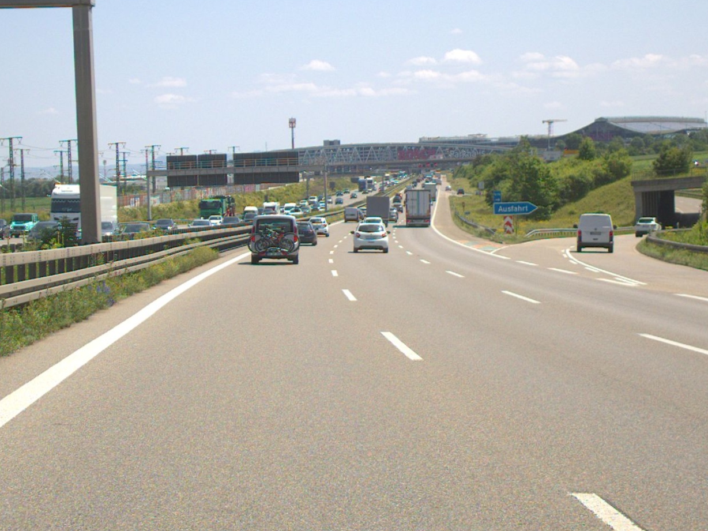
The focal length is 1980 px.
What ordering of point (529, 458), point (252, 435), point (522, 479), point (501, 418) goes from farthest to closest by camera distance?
point (501, 418) → point (252, 435) → point (529, 458) → point (522, 479)

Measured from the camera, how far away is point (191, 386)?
1925cm

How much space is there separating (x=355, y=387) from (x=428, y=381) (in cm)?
106

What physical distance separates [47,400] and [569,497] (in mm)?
7159

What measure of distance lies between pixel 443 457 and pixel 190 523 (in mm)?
3453

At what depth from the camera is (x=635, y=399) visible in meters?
18.3

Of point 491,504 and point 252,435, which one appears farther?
point 252,435

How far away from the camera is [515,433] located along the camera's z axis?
15.0 meters

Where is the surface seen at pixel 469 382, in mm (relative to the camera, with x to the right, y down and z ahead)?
(1168, 1180, 20144)

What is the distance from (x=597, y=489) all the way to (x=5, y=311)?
46.7ft

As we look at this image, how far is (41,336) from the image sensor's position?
24.8 metres

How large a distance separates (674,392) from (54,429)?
6823 mm

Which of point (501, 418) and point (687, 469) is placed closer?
point (687, 469)

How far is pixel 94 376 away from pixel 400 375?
332 centimetres

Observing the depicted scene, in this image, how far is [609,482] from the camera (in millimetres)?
12197

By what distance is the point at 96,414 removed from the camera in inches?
635

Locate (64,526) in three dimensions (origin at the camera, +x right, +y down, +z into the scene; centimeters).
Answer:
(-149, 133, 1012)

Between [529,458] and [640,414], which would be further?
[640,414]

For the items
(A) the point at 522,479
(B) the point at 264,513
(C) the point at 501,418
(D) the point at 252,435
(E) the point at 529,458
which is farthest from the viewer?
(C) the point at 501,418

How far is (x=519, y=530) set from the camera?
33.6 ft

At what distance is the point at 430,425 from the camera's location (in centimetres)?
1556

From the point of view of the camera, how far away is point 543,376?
21.0 metres

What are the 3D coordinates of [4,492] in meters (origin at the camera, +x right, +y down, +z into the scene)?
(-2.02, 1.30, 11.38)
